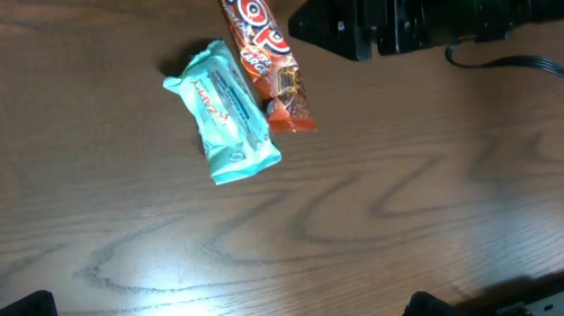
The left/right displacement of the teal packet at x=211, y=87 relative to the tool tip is 0.014 meters to the left.
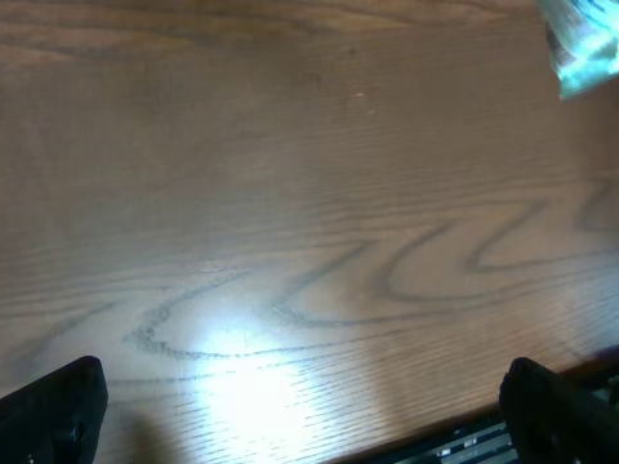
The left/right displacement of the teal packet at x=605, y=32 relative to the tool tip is 0.114 meters to the right.
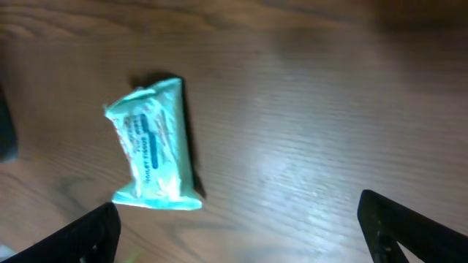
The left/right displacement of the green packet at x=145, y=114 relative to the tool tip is 0.075 meters to the left.
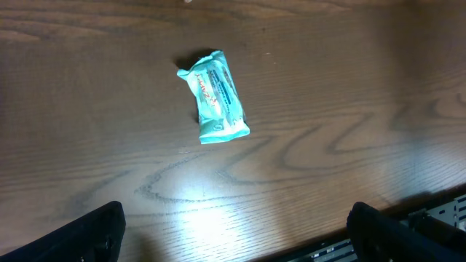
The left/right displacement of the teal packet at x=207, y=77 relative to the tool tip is 0.034 meters to the left.
